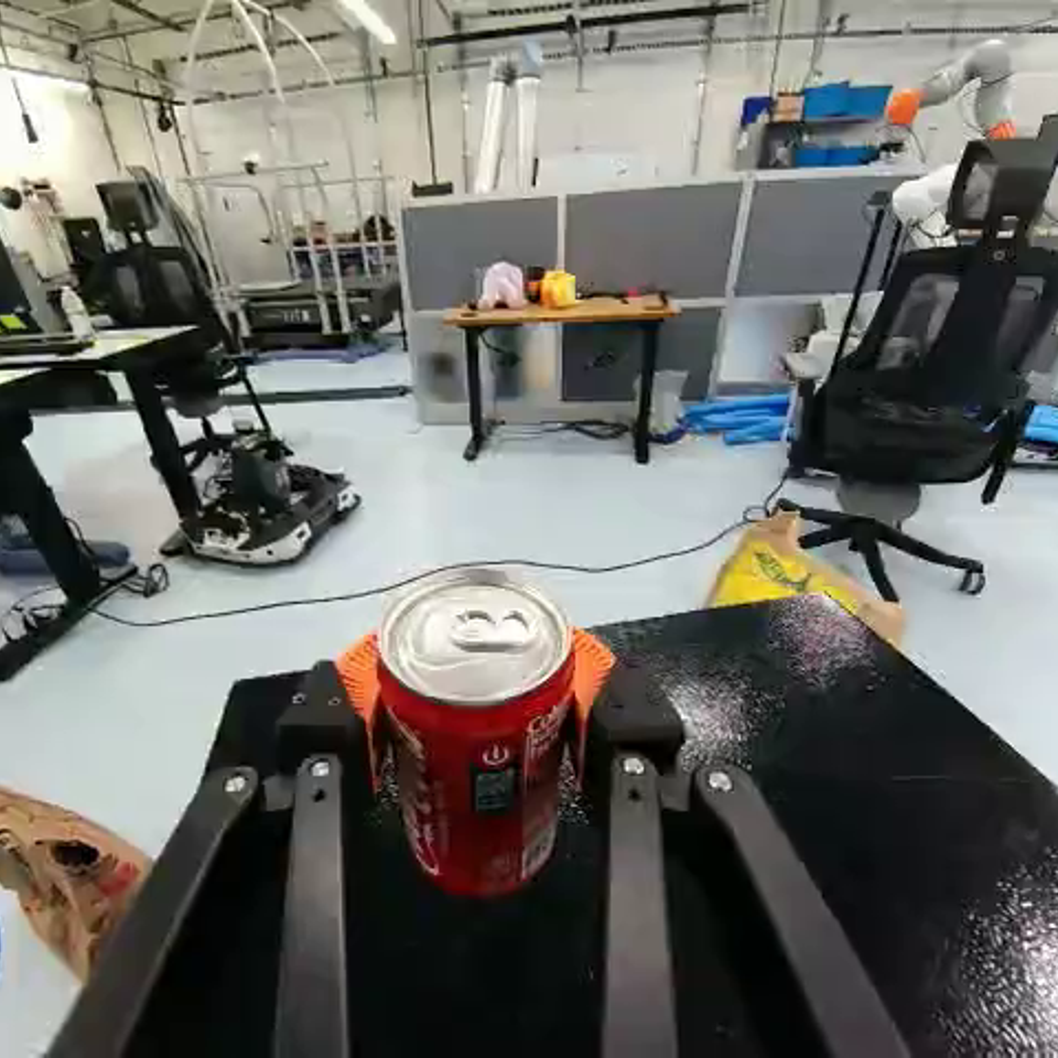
longest side of the red drink can: 115 millimetres
object width the red drink can: 47 millimetres
the red drink can range from camera: 151 millimetres
camera depth of the yellow bag at (768, 567): 1448 millimetres
